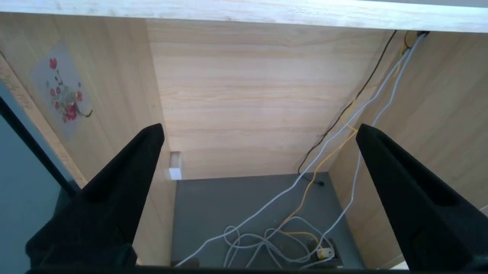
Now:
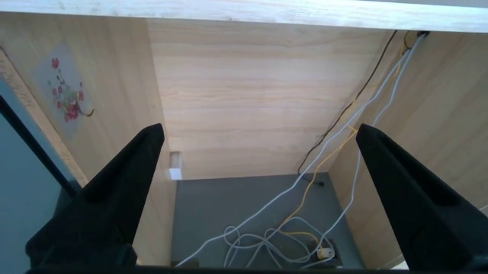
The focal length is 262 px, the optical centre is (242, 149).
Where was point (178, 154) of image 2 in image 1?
[178, 153]
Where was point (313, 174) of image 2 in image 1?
[313, 174]
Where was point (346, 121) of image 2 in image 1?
[346, 121]
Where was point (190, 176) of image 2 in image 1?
[190, 175]
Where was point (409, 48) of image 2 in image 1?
[409, 48]
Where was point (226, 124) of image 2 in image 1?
[226, 124]
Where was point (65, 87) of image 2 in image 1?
[63, 88]
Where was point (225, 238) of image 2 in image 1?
[225, 238]
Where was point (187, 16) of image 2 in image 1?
[185, 16]
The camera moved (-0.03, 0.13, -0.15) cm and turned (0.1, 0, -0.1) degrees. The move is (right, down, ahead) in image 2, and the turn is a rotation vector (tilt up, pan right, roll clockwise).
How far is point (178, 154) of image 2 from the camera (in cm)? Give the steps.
In image 1: (178, 153)
Lens distortion: small
Corrected for the turn = (178, 153) rotated by (-0.1, 0, 0.1) degrees = (178, 153)
Shift in y = 153 - 154 = -1 px, too small to triangulate
Estimated depth ≈ 98.4 cm
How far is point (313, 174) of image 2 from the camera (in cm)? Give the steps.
In image 1: (313, 174)
Lens distortion: small
Corrected for the turn = (313, 174) rotated by (-0.1, 0, 0.1) degrees = (313, 175)
Shift in y = 175 - 174 = 1 px, too small to triangulate
Estimated depth ≈ 123.6 cm
